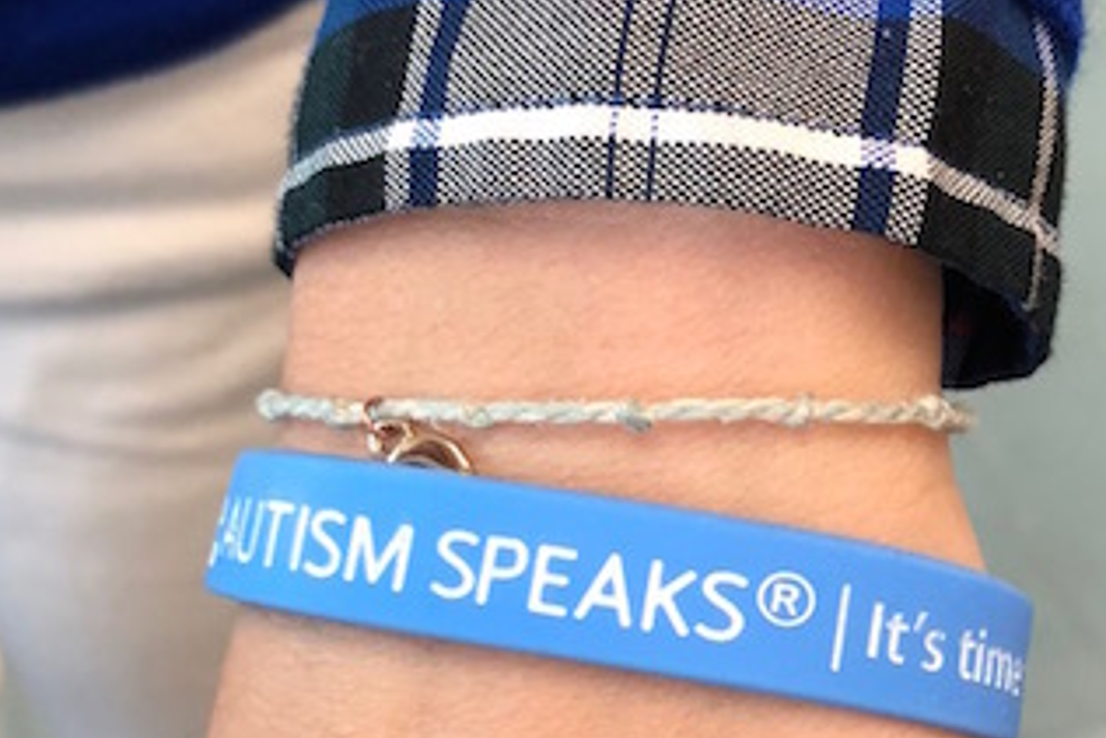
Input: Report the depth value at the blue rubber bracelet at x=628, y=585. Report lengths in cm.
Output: It's 21.8 cm away.
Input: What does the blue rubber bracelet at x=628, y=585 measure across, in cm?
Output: I'd estimate 1.3 cm.
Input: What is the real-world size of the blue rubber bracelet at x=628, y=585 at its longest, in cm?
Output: About 6.7 cm, I think.
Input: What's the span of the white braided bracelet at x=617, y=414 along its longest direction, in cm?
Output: It measures roughly 6.2 cm.
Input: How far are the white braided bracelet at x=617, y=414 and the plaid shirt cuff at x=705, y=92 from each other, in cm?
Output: 2.7 cm or so.
